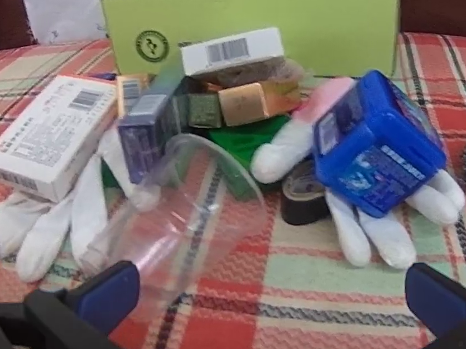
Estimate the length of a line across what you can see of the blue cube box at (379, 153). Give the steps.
True size ≈ 6.8 cm
Edge pixels: (332, 107), (416, 190)
Size in the image = √((416 − 332)² + (190 − 107)²) = 118 px
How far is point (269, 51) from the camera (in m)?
0.26
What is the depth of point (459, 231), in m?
0.23
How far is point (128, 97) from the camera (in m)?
0.27
